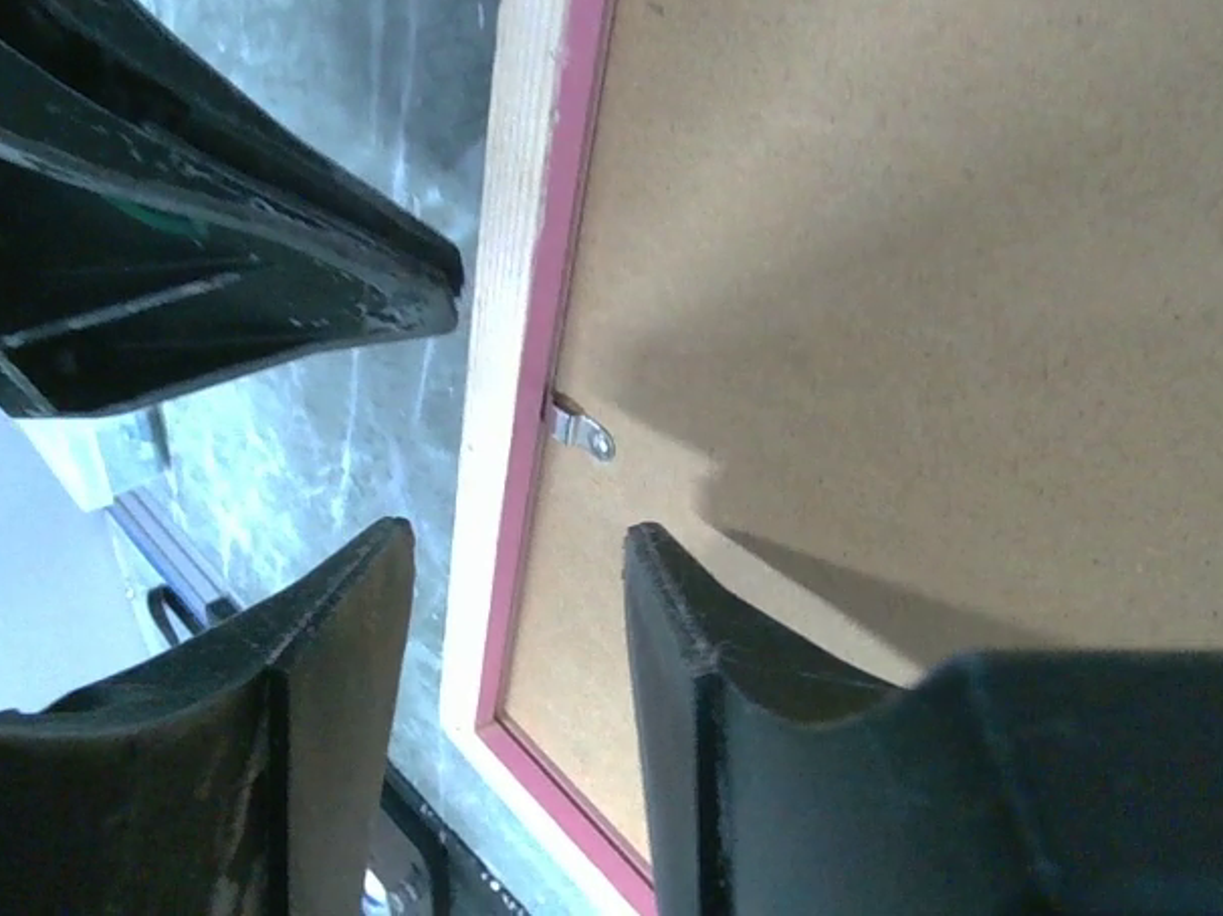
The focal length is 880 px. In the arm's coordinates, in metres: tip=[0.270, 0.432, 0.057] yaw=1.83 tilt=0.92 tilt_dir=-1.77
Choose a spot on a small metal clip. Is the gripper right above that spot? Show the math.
Small metal clip: at (576, 430)
Going straight down, the gripper lands at: (643, 476)
Offset right in the image ≈ -0.017 m
Offset up in the image ≈ 0.002 m
Image right, in the arm's axes = (cos(yaw), sin(yaw)) = (cos(1.83), sin(1.83)) = (-0.256, 0.967)
Image up, in the arm's axes = (-sin(yaw), cos(yaw)) = (-0.967, -0.256)
Move = offset right × image right + offset up × image up = -0.017 × (-0.256, 0.967) + 0.002 × (-0.967, -0.256) = (0.002, -0.017) m
Goal = tip + move = (0.270, 0.432) + (0.002, -0.017) = (0.272, 0.415) m
Length of the move = √(0.002² + (-0.017)²) = 0.017 m
Lined up (within 0.02 m)? 0.017 < 0.02, so yes
